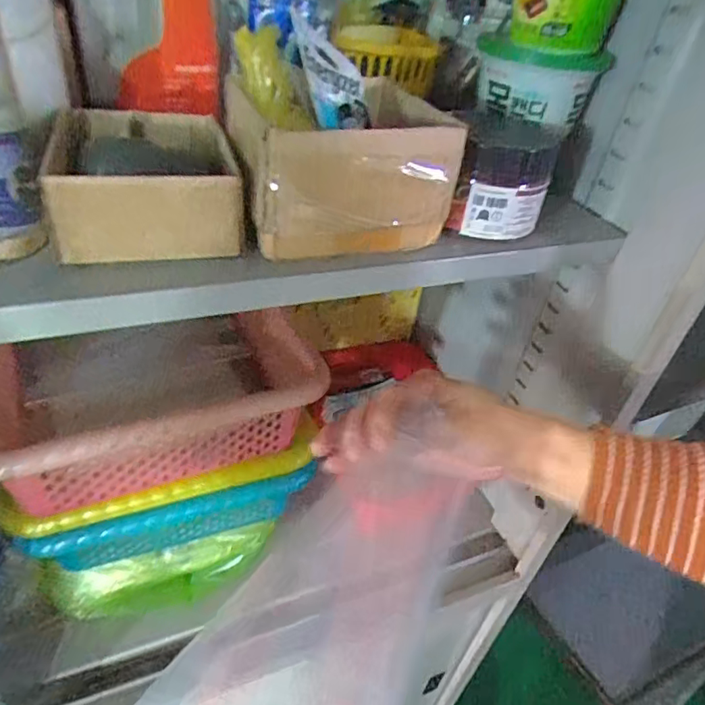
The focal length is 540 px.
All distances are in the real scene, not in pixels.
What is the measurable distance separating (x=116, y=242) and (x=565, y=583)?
891mm

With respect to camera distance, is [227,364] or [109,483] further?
[227,364]

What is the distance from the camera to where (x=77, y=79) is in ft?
1.34

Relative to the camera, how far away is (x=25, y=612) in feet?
1.64

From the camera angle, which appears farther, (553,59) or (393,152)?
(553,59)

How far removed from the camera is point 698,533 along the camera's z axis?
1.066 feet

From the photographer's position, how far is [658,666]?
0.85m

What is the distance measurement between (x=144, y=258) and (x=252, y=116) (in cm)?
10.4

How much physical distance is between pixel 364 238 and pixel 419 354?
506 millimetres

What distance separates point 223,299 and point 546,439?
0.22 metres

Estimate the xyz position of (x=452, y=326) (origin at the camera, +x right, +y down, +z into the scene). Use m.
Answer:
(0.121, -0.031, 0.648)

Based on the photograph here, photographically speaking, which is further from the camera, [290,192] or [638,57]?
[638,57]

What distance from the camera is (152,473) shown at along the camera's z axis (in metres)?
0.41

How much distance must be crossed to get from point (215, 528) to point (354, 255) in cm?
31.9

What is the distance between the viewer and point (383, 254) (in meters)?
0.36

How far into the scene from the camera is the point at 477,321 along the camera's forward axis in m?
0.63

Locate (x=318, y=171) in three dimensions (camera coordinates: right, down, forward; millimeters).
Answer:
(-19, -103, 305)

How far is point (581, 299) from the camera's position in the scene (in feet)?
1.71

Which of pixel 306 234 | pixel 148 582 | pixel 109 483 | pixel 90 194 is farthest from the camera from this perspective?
pixel 148 582

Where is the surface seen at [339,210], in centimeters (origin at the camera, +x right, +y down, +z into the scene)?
(-0.8, -8.5, 32.0)

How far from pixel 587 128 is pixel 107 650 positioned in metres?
0.65

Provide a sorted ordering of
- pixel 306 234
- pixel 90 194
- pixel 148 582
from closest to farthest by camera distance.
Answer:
pixel 90 194, pixel 306 234, pixel 148 582

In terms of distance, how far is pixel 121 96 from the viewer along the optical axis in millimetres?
432
